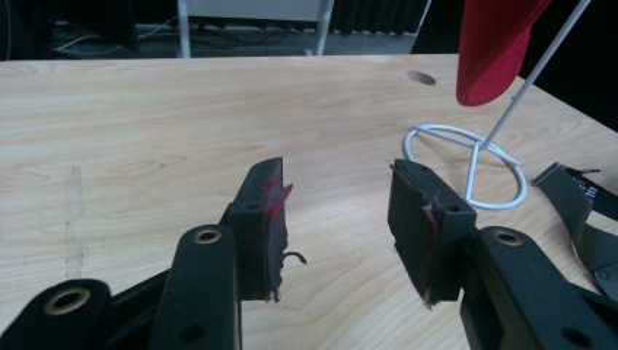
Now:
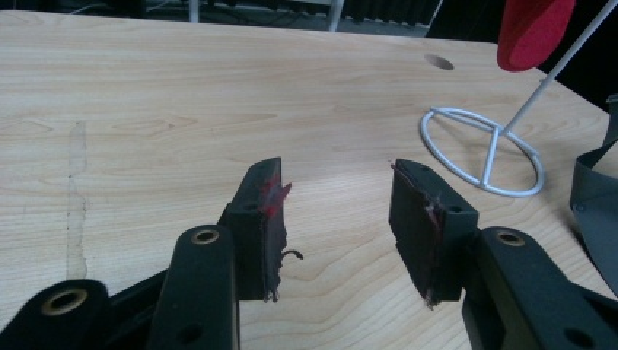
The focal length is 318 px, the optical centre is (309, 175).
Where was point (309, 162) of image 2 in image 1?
[296, 191]
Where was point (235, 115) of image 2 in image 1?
[223, 149]
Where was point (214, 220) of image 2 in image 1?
hidden
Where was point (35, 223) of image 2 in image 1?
[36, 273]
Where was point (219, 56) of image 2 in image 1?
[206, 90]
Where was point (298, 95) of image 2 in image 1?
[284, 124]
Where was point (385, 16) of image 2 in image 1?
[373, 28]
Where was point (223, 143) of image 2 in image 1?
[213, 178]
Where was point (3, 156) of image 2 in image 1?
[3, 209]
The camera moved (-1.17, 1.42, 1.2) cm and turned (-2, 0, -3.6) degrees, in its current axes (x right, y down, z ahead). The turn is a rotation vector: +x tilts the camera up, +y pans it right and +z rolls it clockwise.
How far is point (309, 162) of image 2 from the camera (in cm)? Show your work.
In image 1: (296, 191)
Lens distortion: small
Corrected for the turn = (296, 191) rotated by (2, 0, 3.6) degrees = (295, 179)
Parallax in y = 179 − 162 = 17 px
Pixels from centre = 179 − 175 = 4 px
Depth = (focal length × move down − pixels from centre × move ahead) ÷ parallax = (318 × 1.42 − 4 × 1.2) ÷ 17 = (451.56 − 4.8) ÷ 17 = 446.76 ÷ 17 = 26.3 cm
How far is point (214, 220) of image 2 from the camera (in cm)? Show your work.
In image 1: hidden, so can't triangulate
Estimated depth ≈ 20.4 cm
